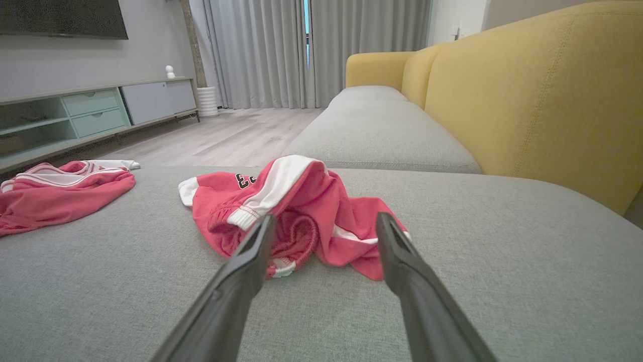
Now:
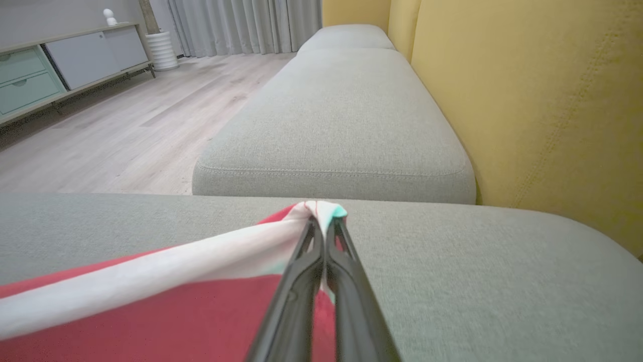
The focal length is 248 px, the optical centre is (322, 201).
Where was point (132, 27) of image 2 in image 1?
[188, 80]
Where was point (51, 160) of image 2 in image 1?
hidden
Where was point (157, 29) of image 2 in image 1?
[205, 84]
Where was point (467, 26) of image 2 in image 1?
[468, 78]
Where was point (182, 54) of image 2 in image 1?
[221, 105]
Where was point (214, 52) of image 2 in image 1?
[248, 105]
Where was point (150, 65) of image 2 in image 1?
[197, 112]
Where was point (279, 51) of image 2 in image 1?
[305, 107]
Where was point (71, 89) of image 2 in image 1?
[134, 124]
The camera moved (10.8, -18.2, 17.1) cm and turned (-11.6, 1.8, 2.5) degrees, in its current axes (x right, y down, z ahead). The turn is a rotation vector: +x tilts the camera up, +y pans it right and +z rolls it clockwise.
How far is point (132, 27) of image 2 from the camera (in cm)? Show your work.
Match in image 1: (188, 80)
Lens distortion: too large to triangulate
Estimated depth: about 217.1 cm
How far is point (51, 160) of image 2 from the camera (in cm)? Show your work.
Match in image 1: hidden, so can't triangulate
Estimated depth: about 126.1 cm
